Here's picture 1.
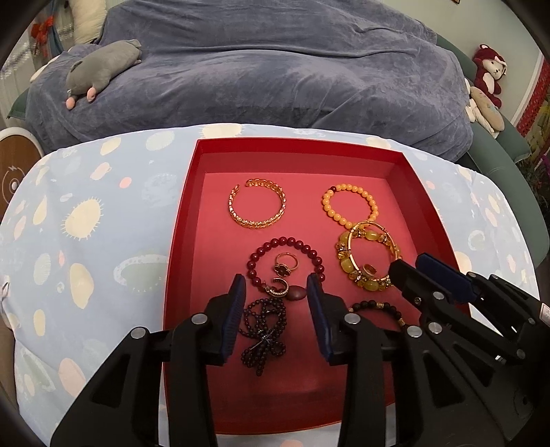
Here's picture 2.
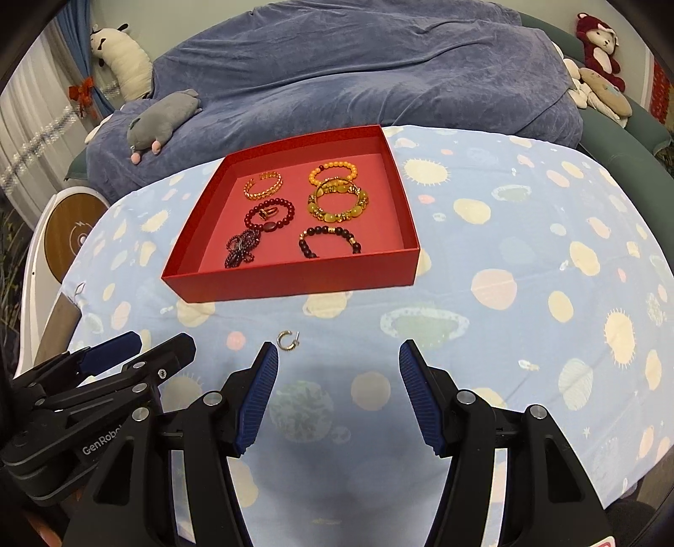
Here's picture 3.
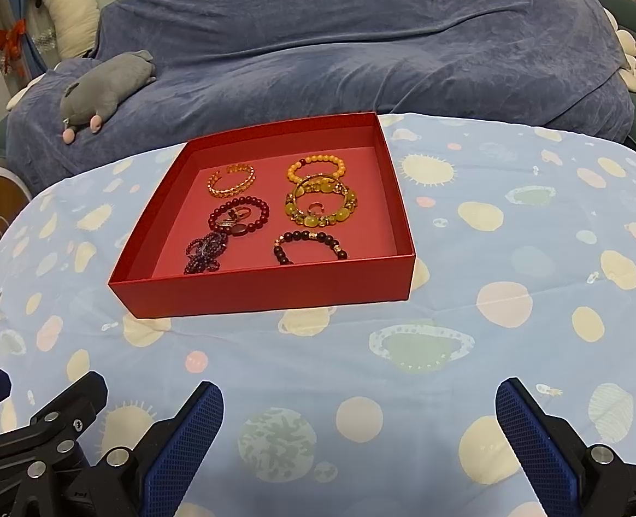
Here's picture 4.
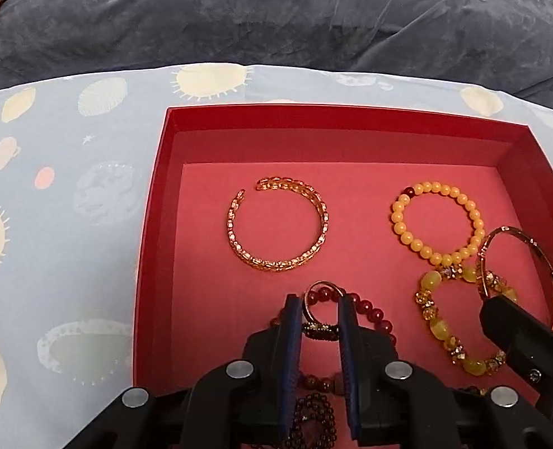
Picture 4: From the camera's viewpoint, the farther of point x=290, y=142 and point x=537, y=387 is point x=290, y=142.
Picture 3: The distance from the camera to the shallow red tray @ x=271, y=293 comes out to 24.4 centimeters.
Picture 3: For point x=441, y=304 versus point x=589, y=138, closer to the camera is point x=441, y=304.
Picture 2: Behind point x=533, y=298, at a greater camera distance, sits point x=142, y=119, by 51.0 centimeters.
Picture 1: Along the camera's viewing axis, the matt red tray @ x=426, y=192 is 18.5 centimeters out.
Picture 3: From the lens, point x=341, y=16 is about 99.3 centimeters away.
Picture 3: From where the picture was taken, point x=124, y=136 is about 88.5 centimeters away.
